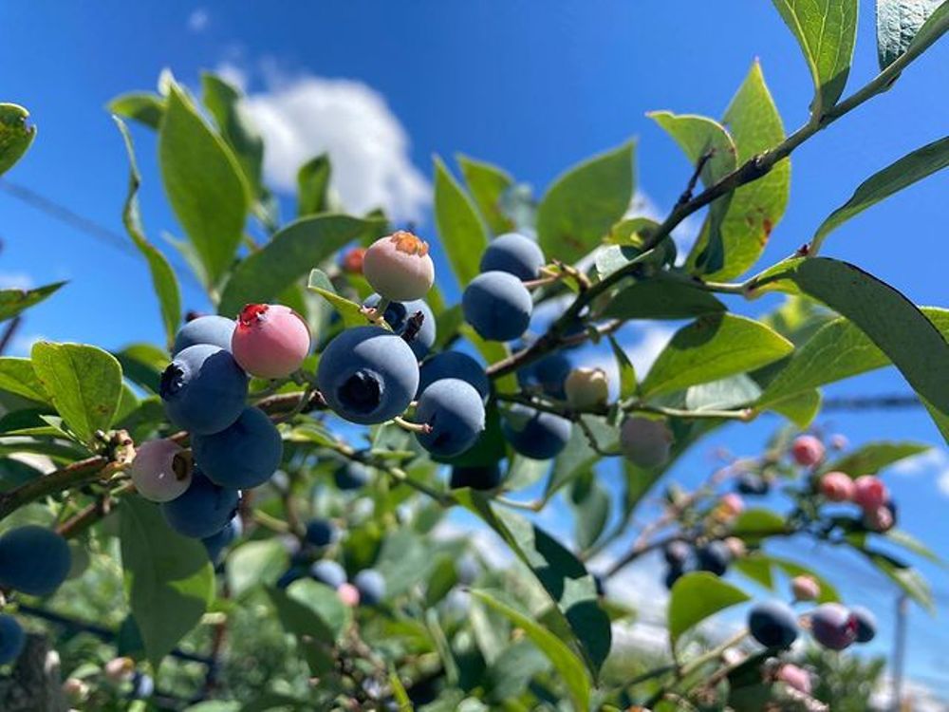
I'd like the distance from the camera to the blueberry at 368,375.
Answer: About 7.6 inches.
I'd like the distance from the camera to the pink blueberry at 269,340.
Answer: About 7.7 inches.
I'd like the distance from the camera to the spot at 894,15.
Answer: About 8.4 inches.
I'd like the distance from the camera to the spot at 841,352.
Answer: About 10.1 inches.
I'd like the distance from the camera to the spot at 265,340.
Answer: About 7.7 inches.
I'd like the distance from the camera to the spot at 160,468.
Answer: About 8.1 inches.
